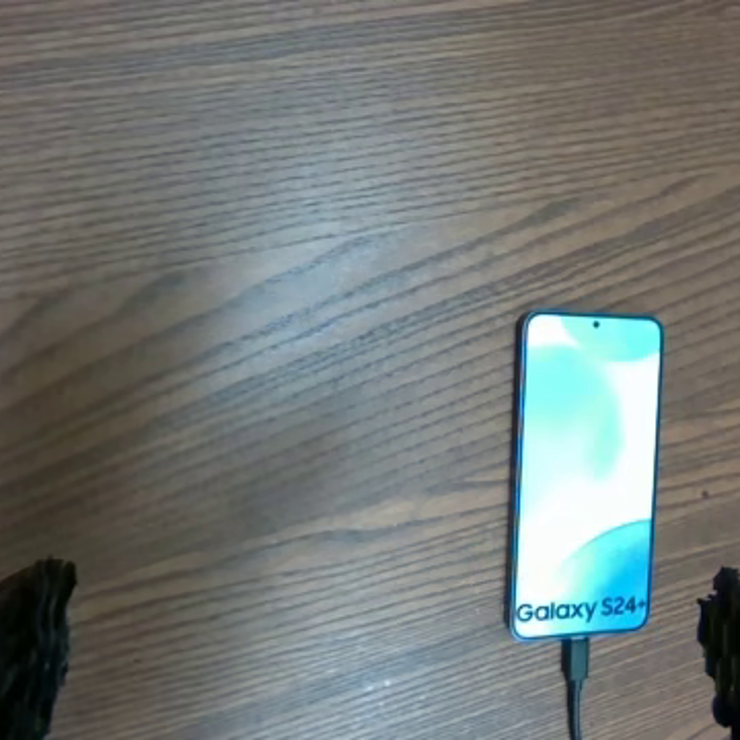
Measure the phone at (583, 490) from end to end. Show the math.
Real size ≈ 15.7 cm
Opposite edges: (576, 637), (593, 314)
Size in the image = √((593 - 576)² + (637 - 314)²) = 323 px
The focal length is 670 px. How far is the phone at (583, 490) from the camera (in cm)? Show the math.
Distance = focal length × real size / size in the image = 670 × 15.7 / 323 = 32.6 cm
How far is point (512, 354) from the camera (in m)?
0.320
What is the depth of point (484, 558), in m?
0.321
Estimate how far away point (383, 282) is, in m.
0.303
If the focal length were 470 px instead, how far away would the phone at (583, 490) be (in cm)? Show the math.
Distance = focal length × real size / size in the image = 470 × 15.7 / 323 = 22.8 cm
